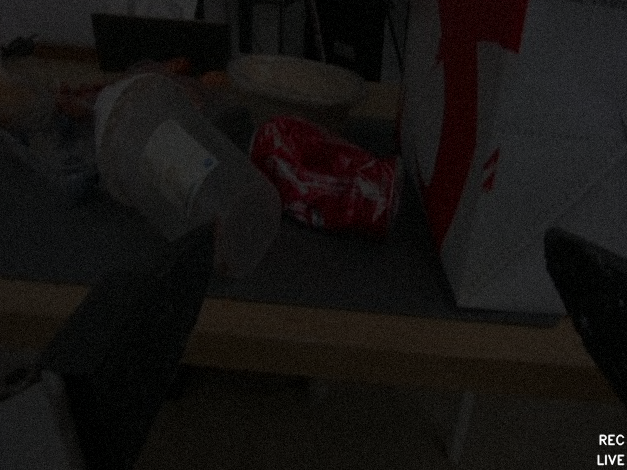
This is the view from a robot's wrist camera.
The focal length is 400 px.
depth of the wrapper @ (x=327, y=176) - 1 ft
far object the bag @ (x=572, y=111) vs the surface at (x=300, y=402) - the surface at (x=300, y=402)
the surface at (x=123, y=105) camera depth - 1 ft
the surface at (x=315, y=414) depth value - 4 ft
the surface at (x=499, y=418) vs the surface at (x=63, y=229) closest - the surface at (x=63, y=229)
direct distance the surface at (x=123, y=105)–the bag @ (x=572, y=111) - 1 ft
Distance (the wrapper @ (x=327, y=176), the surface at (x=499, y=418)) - 4 ft
